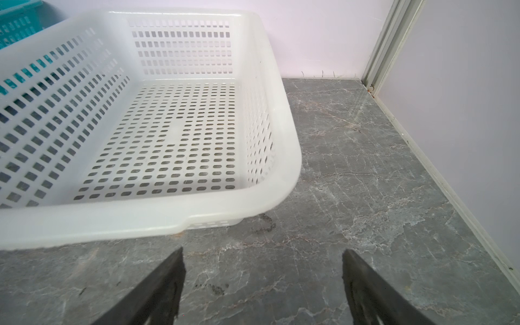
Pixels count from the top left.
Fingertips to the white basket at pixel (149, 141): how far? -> The distance from the fingertips to the white basket at pixel (149, 141) is 22.8 cm.
